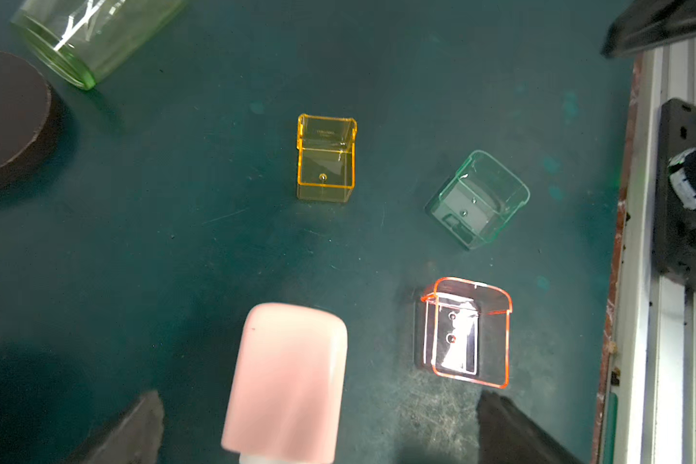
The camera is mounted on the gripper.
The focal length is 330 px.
Query: The pink sharpener @ (290, 381) left of the gripper? (Y/N)
Result: Y
Query: What is the projected distance from the fingertips to the pink sharpener @ (290, 381) along the approach direction? (in millimeters) Roughly is fine.
Result: 44
